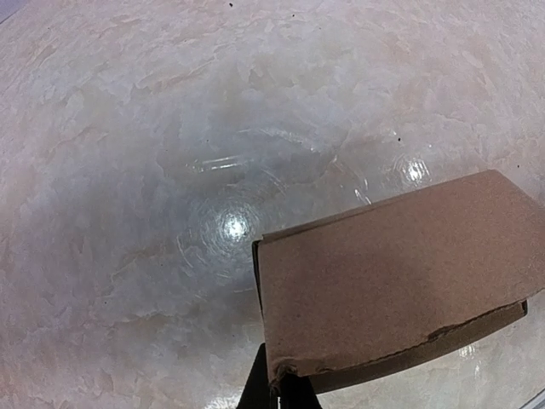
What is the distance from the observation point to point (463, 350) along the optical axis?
17.9 centimetres

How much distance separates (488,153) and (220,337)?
0.26 meters

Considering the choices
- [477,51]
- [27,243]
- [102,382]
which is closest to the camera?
[102,382]

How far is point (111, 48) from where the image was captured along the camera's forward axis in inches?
10.09

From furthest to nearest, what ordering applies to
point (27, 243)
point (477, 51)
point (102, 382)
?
point (477, 51) → point (27, 243) → point (102, 382)

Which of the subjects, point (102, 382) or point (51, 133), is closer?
point (102, 382)

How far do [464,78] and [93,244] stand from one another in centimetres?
36.3

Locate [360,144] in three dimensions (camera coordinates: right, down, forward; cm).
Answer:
(6.6, -4.6, 21.9)

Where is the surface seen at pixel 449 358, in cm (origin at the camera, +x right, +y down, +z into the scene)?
(13.2, 11.5, 17.9)

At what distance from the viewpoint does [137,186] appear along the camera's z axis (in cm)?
22.0

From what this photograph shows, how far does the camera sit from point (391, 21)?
0.810 feet

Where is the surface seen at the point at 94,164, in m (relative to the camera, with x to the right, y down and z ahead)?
(-0.154, -0.035, 0.227)

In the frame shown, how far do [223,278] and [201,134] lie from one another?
0.11m

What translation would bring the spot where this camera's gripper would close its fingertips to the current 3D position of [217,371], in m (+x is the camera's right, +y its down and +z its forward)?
(-0.041, 0.066, 0.094)

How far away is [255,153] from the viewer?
0.22 metres

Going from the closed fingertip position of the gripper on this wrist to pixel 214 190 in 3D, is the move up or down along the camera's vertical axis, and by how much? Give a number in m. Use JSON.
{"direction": "up", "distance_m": 0.061}

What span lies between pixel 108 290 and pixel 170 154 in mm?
118

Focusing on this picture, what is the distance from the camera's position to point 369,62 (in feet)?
0.77

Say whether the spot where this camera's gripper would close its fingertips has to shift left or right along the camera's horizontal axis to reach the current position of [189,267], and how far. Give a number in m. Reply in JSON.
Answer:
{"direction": "left", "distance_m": 0.061}

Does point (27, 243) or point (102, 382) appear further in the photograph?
point (27, 243)

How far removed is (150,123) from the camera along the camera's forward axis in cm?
23.2

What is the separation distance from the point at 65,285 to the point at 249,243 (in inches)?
6.44

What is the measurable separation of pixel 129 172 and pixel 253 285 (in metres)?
0.13

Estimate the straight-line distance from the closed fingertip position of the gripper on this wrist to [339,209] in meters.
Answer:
0.13

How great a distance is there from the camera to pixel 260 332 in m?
0.19

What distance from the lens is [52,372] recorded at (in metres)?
0.19

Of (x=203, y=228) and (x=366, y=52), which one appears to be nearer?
(x=203, y=228)
